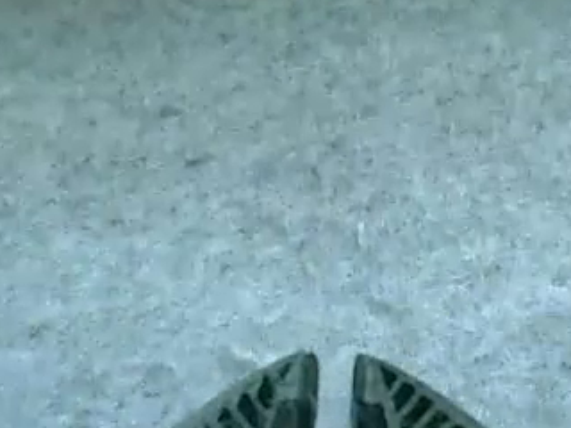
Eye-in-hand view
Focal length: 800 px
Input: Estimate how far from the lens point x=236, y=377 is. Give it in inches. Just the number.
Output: 8.4
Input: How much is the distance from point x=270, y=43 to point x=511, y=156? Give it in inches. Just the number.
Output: 4.0
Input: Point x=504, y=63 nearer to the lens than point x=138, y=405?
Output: No.
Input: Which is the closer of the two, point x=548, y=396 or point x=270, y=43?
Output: point x=548, y=396
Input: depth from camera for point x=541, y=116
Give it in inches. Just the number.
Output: 9.5
